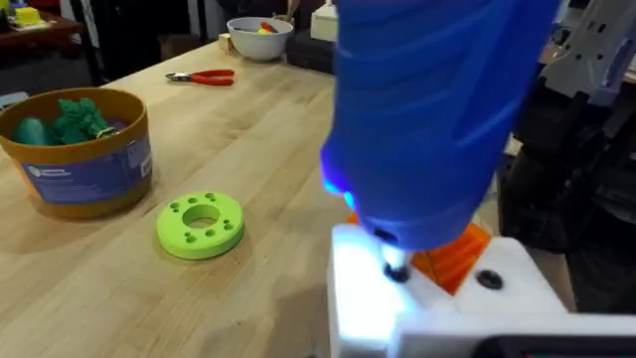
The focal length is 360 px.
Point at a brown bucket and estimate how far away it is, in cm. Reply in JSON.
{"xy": [77, 154], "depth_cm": 33.5}
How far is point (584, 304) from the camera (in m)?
1.296
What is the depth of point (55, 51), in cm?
326.2
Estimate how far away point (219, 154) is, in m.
0.517
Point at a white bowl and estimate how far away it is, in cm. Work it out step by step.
Position in the image: (260, 40)
Endpoints: (231, 38), (287, 38)
Size in pixels = 287 − 231 = 56 px
Actual size ≈ 12.6 cm
Depth = focal length × actual size / size in pixels = 360 × 12.6 / 56 = 81.0 cm
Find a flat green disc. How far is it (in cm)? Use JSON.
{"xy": [200, 224], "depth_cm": 39.5}
